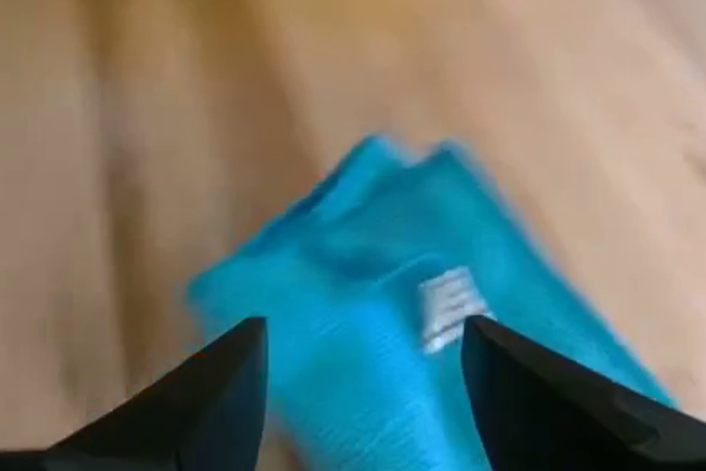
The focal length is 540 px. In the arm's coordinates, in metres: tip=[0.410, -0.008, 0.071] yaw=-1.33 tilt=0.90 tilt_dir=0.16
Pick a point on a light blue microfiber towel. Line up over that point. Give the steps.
Light blue microfiber towel: at (398, 223)
Spot straight below the gripper: (331, 416)
Offset right in the image: about 0.024 m
Offset up in the image: about 0.067 m
Image right, in the arm's axes = (cos(yaw), sin(yaw)) = (cos(-1.33), sin(-1.33)) = (0.238, -0.971)
Image up, in the arm's axes = (-sin(yaw), cos(yaw)) = (0.971, 0.238)
Move = offset right * image right + offset up * image up = 0.024 * (0.238, -0.971) + 0.067 * (0.971, 0.238) = (0.071, -0.007) m
Target = tip + move = (0.410, -0.008) + (0.071, -0.007) = (0.481, -0.015) m
Length of the move = sqrt(0.071^2 + (-0.007)^2) = 0.071 m
Lined up already (within 0.02 m)? 0.071 >= 0.02, so no
